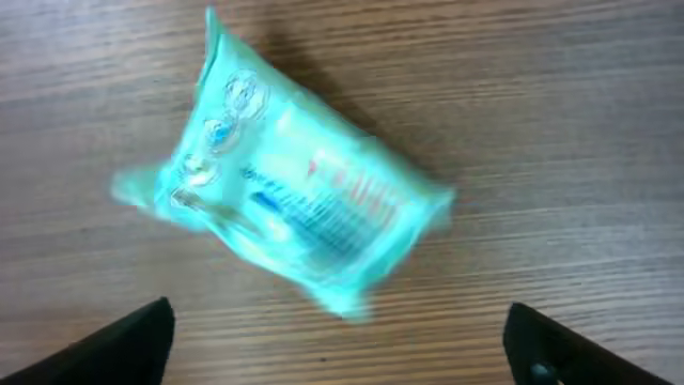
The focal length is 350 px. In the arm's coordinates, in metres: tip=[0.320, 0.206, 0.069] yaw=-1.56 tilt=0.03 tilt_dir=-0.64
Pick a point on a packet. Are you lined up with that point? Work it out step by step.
Packet: at (293, 203)
Going straight down, the gripper lands at: (336, 228)
Gap right in the picture ~ -0.017 m
Gap up in the picture ~ 0.011 m
Picture right, in the arm's axes = (cos(yaw), sin(yaw)) = (cos(-1.56), sin(-1.56)) = (0.011, -1.000)
Picture up, in the arm's axes = (-sin(yaw), cos(yaw)) = (1.000, 0.011)
Move = gap right * picture right + gap up * picture up = -0.017 * (0.011, -1.000) + 0.011 * (1.000, 0.011) = (0.011, 0.017) m
New position = tip + move = (0.320, 0.206) + (0.011, 0.017) = (0.331, 0.223) m
Length of the move = sqrt(0.011**2 + 0.017**2) = 0.02025 m
Lined up (within 0.02 m)? 0.02025 >= 0.02, so no
